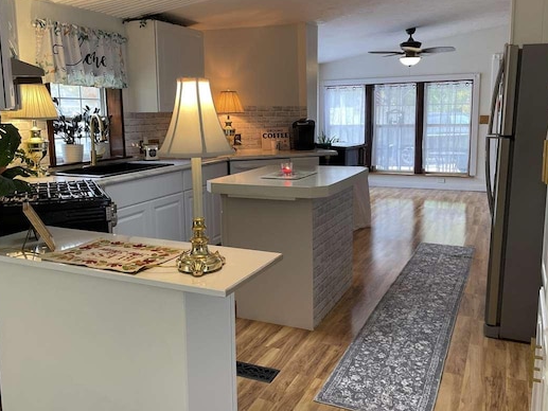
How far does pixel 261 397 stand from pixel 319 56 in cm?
701

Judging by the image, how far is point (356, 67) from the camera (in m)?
8.76

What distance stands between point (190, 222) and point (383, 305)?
6.14ft

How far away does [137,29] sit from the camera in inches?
171

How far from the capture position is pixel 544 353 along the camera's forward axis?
124cm

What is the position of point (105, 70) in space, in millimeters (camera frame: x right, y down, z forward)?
(-1456, -1167, 4114)

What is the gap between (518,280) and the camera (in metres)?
2.77

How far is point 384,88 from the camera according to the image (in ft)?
28.4

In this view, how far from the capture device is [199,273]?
1427 mm

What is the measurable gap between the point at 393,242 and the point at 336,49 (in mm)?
3959

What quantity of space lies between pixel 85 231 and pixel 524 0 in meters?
2.74

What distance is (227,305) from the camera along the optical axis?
1.57 meters

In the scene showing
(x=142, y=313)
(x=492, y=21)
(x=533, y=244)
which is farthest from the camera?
(x=492, y=21)

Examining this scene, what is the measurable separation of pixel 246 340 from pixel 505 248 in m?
1.55

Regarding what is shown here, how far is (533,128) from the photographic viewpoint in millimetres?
2600

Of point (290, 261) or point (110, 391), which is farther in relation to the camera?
point (290, 261)

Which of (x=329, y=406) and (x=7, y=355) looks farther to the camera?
(x=329, y=406)

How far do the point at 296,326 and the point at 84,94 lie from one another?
273 centimetres

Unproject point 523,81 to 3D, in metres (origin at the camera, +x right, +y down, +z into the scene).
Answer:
(1.31, -0.66, 2.58)

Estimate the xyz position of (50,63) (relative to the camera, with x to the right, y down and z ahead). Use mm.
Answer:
(-1686, -1074, 3575)

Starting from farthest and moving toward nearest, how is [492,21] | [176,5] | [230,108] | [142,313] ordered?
[492,21] > [230,108] > [176,5] > [142,313]

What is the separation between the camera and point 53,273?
1.65 m

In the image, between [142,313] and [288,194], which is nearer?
[142,313]
